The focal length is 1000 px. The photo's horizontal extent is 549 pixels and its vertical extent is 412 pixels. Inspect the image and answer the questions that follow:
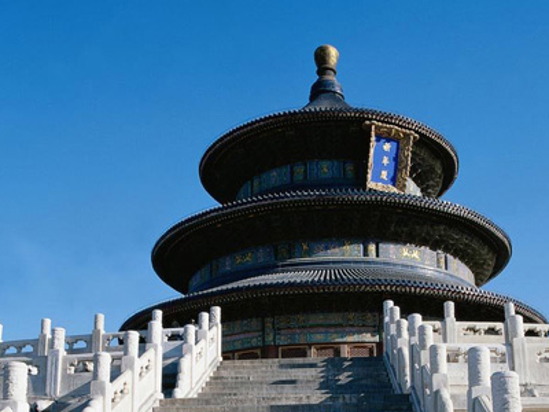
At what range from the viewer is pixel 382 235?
29.9 m

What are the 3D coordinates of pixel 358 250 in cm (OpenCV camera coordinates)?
(249, 132, 2958)

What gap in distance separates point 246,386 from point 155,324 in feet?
6.61

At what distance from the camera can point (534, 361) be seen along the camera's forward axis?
16063mm

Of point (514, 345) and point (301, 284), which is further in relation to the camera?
point (301, 284)

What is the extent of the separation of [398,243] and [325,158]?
4.35 metres

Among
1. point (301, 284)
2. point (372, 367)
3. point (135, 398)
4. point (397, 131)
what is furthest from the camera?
point (397, 131)

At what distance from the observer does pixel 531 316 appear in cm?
2892

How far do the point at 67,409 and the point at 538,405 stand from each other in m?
8.39

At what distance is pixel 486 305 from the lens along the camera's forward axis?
89.8ft

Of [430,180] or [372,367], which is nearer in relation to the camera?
[372,367]

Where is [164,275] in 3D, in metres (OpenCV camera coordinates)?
(-3.83, 2.41, 34.95)

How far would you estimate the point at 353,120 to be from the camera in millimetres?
31781

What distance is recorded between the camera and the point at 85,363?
1805 centimetres

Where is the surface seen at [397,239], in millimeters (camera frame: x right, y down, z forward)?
(3688, 1010, 30008)

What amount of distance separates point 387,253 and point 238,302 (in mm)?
4981

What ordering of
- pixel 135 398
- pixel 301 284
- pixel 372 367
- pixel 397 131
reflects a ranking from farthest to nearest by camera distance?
pixel 397 131 → pixel 301 284 → pixel 372 367 → pixel 135 398

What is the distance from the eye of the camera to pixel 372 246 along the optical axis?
29689mm

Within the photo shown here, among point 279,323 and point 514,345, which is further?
point 279,323

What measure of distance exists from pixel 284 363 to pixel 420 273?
9.83 metres

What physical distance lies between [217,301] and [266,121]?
7.14 m

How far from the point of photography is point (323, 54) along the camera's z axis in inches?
1479

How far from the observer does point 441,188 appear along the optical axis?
3664 centimetres
